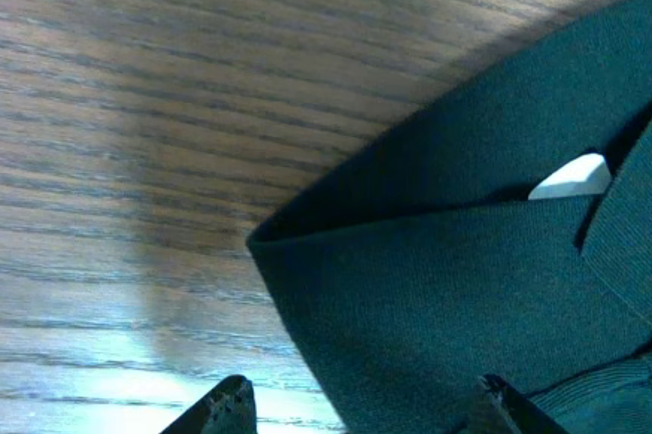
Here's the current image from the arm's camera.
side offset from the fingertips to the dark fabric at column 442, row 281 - right by 1 inch
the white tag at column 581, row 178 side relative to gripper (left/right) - right
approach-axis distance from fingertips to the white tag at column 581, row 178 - 3 inches
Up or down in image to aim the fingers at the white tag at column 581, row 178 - up
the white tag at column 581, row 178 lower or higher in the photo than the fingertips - higher
